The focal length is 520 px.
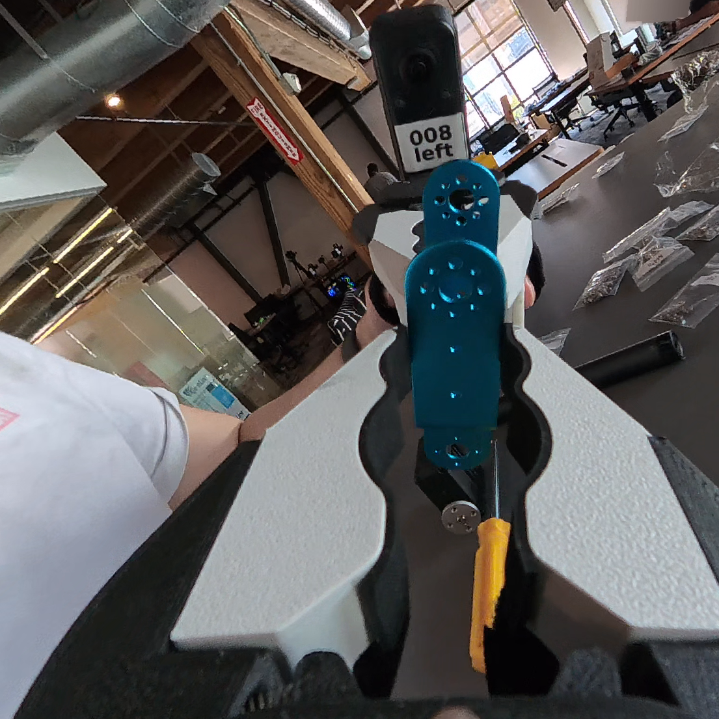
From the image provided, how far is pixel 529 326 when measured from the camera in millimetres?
420

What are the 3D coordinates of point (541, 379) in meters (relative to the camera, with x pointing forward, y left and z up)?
(0.104, -0.039, -0.005)

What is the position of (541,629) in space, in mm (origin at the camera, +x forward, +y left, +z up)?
(72, -28, -40)

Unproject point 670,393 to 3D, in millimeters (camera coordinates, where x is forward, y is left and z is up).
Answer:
(230, -155, -17)

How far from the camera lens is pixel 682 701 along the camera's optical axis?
1.93 inches

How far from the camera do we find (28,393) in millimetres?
356

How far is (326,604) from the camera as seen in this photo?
0.068m

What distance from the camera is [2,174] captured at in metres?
3.587

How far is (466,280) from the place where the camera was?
13.3 cm

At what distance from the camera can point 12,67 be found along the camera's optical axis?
307.8cm

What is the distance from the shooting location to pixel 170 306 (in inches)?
162.43

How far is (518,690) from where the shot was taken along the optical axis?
17.1cm
